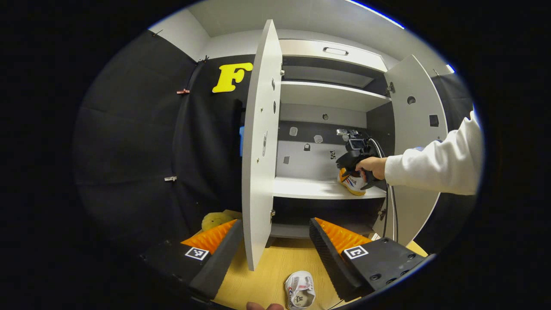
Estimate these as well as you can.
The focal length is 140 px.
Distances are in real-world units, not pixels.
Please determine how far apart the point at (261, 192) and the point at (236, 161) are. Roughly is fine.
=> 66 cm
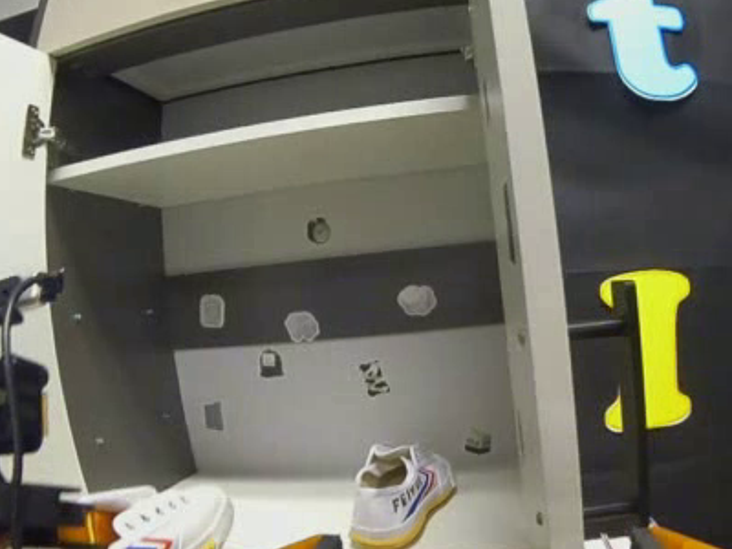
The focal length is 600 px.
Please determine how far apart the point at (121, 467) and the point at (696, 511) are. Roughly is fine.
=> 99 cm
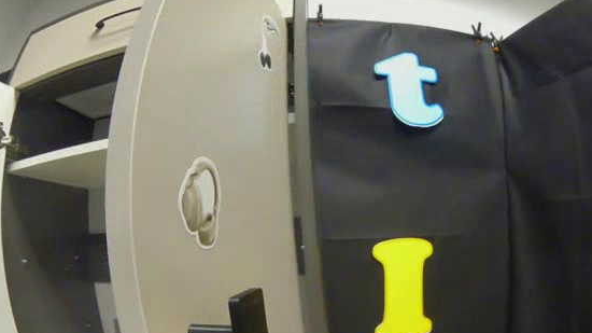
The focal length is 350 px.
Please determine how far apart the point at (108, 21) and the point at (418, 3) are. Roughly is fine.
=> 112 cm
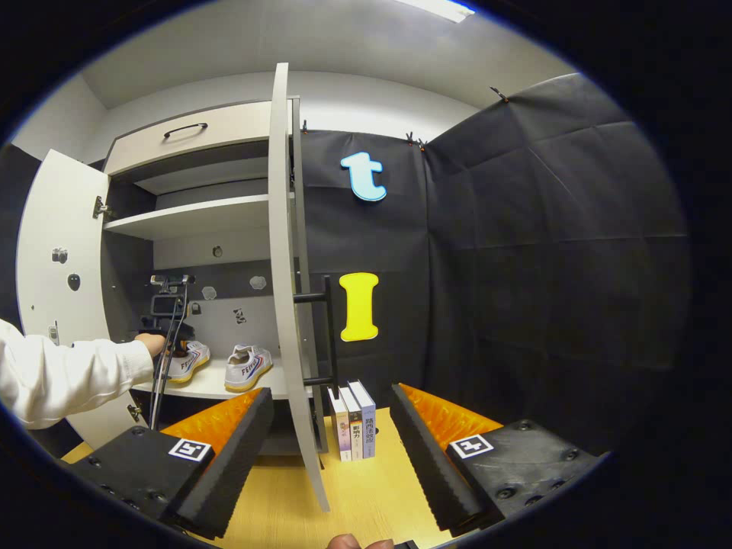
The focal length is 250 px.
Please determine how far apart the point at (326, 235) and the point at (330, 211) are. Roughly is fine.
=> 12 cm
